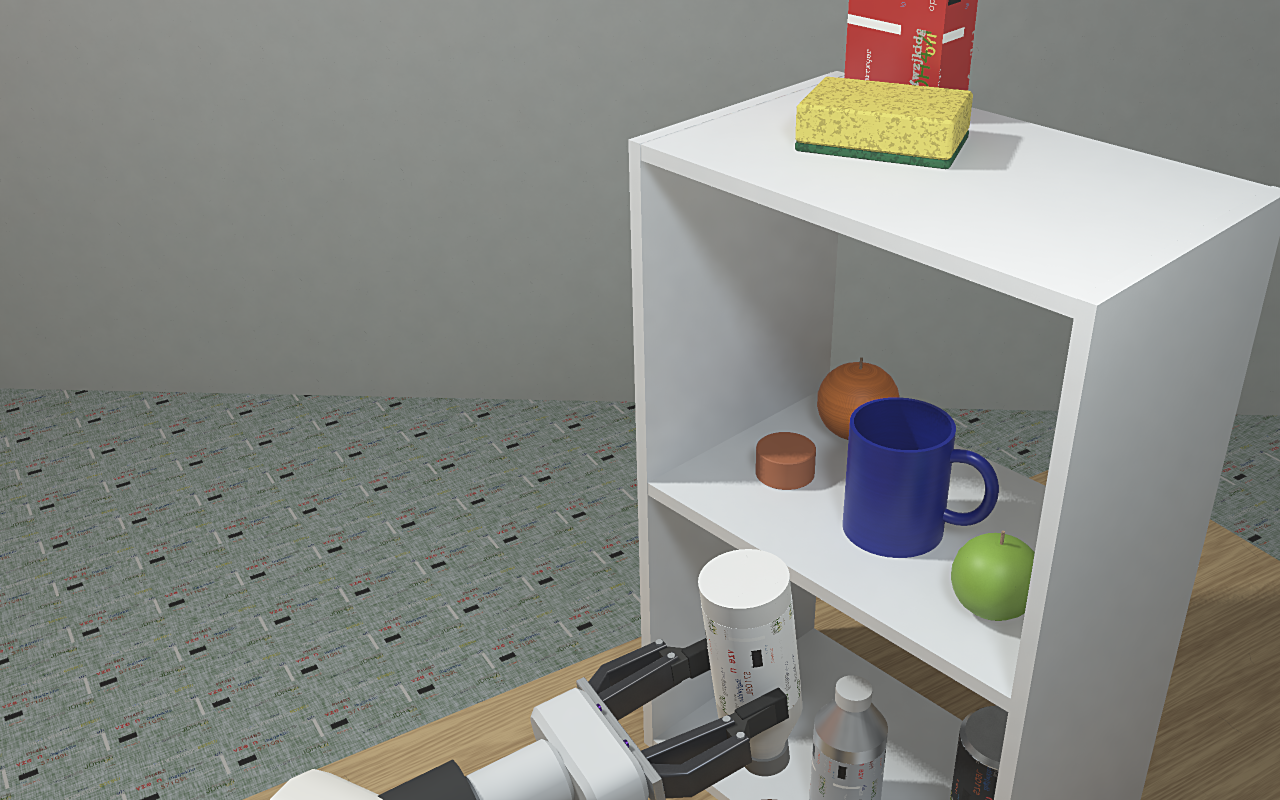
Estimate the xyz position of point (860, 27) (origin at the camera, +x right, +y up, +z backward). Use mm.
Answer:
(162, 274, -968)

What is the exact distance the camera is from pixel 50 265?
11.007ft

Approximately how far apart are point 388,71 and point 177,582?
4.059 ft

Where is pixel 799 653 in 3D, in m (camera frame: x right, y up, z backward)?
(0.161, -0.255, -1.324)

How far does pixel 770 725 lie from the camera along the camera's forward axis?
0.758 meters

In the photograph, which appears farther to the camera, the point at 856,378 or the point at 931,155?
the point at 856,378

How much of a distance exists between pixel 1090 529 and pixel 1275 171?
2.545m

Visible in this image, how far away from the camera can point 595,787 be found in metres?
0.707

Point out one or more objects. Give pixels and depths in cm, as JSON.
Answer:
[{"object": "sponge", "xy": [884, 122], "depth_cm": 87.6}, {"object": "bottle", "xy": [752, 644], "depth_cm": 74.1}]

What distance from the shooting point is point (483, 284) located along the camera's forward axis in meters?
3.289

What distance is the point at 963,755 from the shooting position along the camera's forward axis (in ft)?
3.518

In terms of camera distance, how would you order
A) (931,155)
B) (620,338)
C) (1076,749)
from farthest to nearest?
(620,338) > (1076,749) > (931,155)

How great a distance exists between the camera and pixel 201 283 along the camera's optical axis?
334.9 cm

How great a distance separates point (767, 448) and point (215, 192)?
98.07 inches

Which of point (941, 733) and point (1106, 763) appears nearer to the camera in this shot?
point (1106, 763)

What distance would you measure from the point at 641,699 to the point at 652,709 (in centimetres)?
43.2

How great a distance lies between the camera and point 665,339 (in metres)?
1.027

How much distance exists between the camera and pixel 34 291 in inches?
133.77
